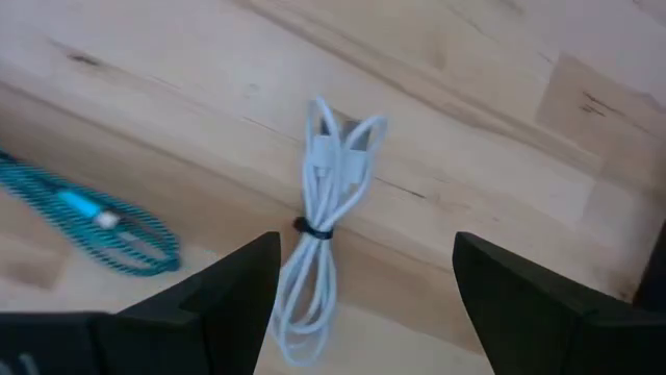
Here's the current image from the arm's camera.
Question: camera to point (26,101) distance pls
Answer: 0.155 m

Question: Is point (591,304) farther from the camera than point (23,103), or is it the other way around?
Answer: Point (23,103)

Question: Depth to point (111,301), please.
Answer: 0.167 m

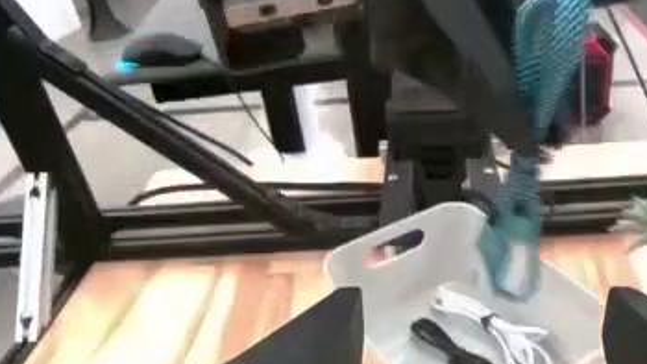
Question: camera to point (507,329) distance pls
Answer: 0.453 m

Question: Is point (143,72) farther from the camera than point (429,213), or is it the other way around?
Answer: Point (143,72)

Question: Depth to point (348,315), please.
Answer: 0.092 m

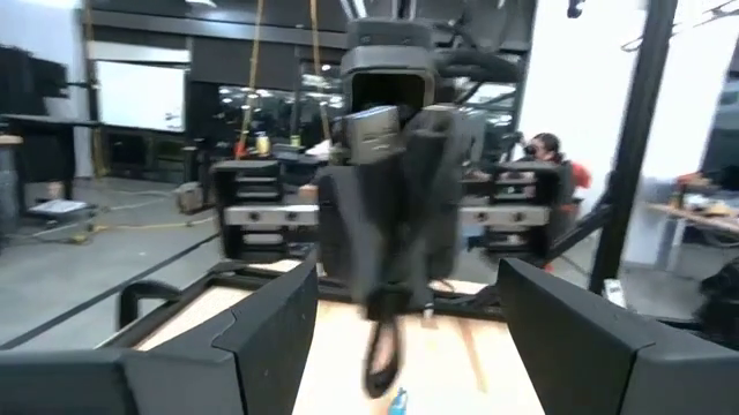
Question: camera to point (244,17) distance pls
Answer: 4.621 m

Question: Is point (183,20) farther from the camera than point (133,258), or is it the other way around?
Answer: Point (183,20)

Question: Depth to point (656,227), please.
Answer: 3.863 m

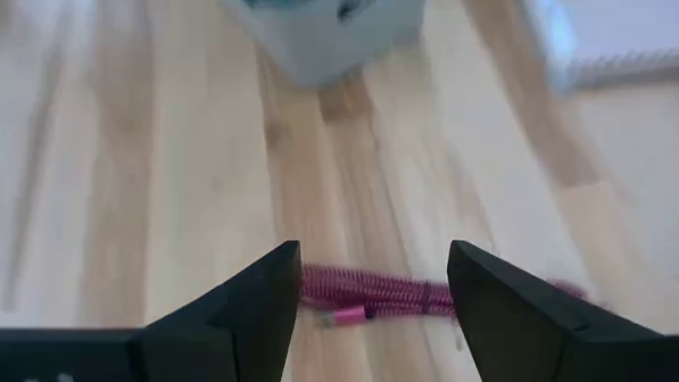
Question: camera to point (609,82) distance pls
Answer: 0.260 m

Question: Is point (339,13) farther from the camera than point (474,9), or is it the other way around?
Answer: Point (474,9)

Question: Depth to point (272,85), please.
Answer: 0.300 m

